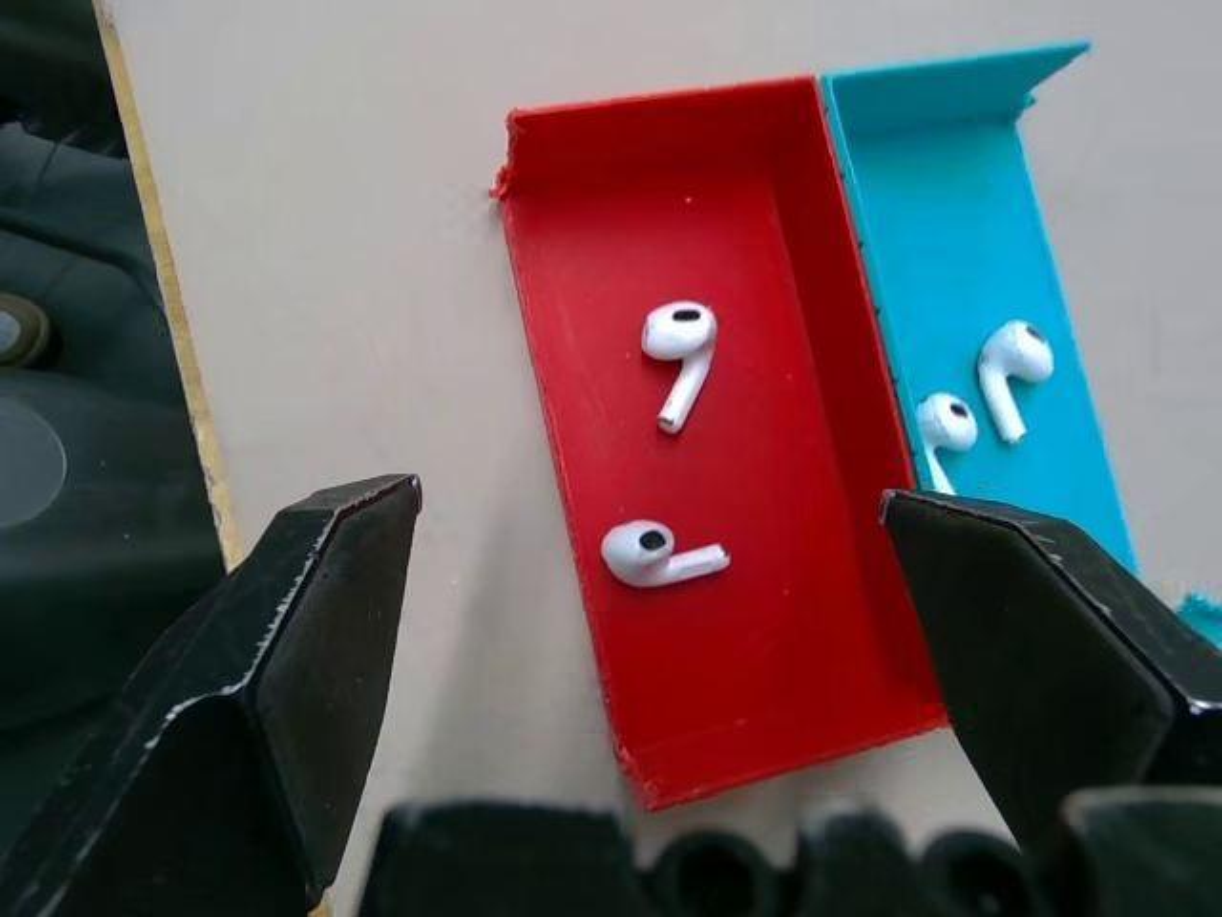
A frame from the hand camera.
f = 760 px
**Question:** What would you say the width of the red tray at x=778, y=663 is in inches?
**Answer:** about 3.0in

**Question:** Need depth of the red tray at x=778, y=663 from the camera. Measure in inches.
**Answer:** about 7.0in

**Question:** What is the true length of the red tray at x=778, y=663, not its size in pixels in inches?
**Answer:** about 5.6in

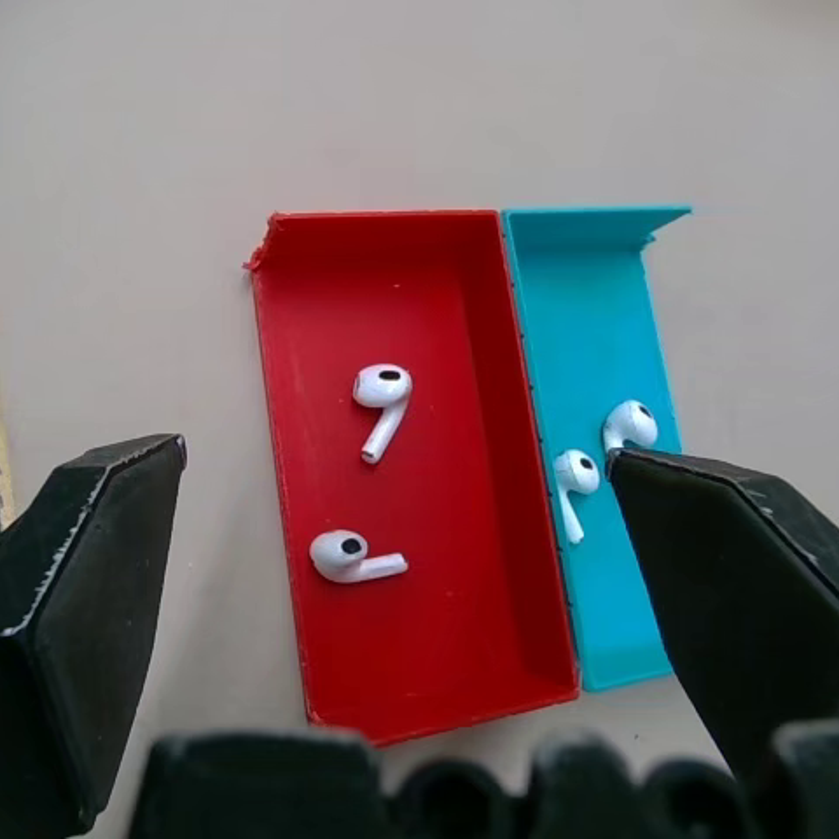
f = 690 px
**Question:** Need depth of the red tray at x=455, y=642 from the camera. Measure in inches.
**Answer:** about 8.2in

